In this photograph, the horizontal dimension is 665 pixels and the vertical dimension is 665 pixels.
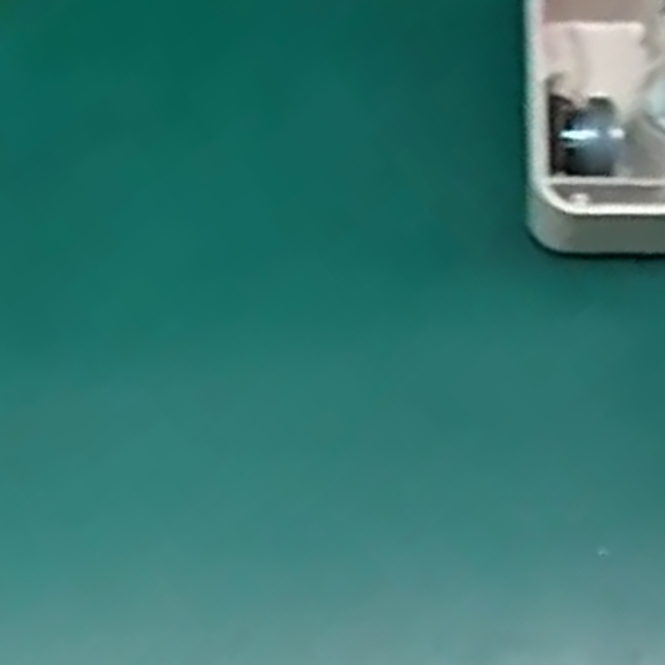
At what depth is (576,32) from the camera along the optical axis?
0.456m

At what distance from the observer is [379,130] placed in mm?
471

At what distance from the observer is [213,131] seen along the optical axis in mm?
470

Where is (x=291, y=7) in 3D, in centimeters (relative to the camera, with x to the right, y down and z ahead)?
(-1.5, -12.4, 47.7)

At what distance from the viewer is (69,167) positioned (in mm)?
476

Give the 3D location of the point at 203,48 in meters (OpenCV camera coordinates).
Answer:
(-0.048, -0.107, 0.473)

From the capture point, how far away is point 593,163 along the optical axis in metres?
0.435

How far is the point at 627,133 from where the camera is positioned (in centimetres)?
44.2

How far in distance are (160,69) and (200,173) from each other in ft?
0.137

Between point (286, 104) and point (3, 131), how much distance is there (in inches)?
4.18

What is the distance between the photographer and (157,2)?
475mm

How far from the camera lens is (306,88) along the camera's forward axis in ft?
1.545

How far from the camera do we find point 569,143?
0.438m

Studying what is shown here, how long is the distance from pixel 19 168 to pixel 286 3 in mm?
118

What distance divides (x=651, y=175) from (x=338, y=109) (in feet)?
0.390

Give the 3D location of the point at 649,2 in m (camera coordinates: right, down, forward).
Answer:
(0.119, -0.124, 0.463)
